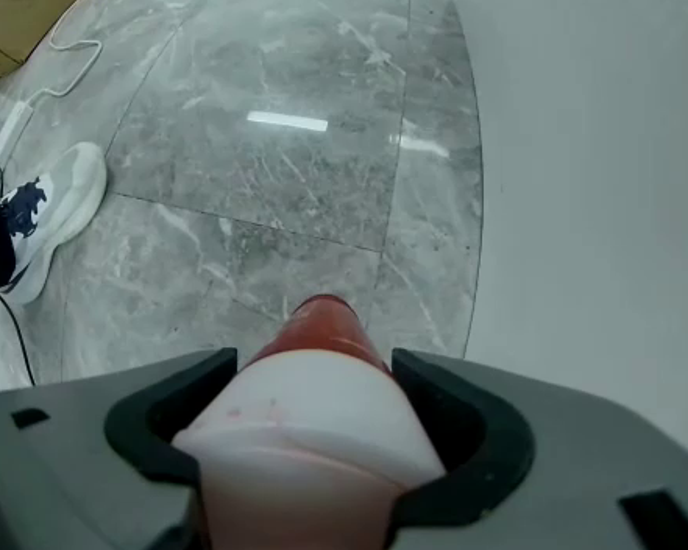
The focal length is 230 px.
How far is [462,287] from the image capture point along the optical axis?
0.842 feet

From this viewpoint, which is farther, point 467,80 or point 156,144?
point 467,80

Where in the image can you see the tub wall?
(635, 145)

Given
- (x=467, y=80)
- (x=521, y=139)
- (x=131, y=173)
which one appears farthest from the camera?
(x=467, y=80)

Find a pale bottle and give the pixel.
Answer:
(304,458)

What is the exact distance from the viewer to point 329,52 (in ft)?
0.785

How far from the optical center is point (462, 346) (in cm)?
25.8

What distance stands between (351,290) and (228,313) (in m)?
0.132

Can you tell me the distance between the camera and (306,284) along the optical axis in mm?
239

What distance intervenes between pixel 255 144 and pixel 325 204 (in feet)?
0.369

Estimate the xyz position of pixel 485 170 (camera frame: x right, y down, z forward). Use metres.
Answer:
(0.178, -0.121, 0.253)

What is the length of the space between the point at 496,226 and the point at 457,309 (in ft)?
0.323

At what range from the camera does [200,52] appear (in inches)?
8.60

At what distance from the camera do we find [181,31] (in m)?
0.212

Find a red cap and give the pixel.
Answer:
(319, 324)

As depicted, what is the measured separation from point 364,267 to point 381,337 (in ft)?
0.247

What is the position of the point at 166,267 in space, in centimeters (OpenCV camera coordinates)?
(-20.0, -0.3, 22.3)

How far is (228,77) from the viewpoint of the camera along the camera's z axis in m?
0.225

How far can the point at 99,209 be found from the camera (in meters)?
0.209

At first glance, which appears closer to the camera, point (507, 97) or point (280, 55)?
point (507, 97)
